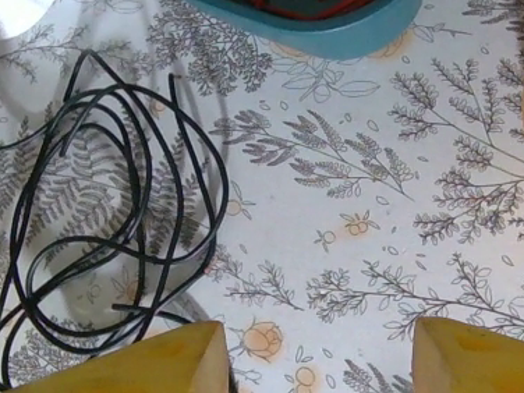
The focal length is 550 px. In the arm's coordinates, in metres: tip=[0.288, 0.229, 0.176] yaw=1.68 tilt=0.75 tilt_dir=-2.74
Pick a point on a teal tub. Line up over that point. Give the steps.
Teal tub: at (337, 35)
Spot straight below the gripper: (412, 312)
Offset right in the image ≈ -0.016 m
Offset up in the image ≈ 0.109 m
Image right, in the arm's axes = (cos(yaw), sin(yaw)) = (cos(1.68), sin(1.68)) = (-0.109, 0.994)
Image up, in the arm's axes = (-sin(yaw), cos(yaw)) = (-0.994, -0.109)
Move = offset right * image right + offset up * image up = -0.016 * (-0.109, 0.994) + 0.109 * (-0.994, -0.109) = (-0.107, -0.028) m
Goal = tip + move = (0.288, 0.229) + (-0.107, -0.028) = (0.181, 0.201) m
Length of the move = sqrt((-0.107)^2 + (-0.028)^2) = 0.111 m
Lined up already (within 0.02 m)? 0.111 >= 0.02, so no
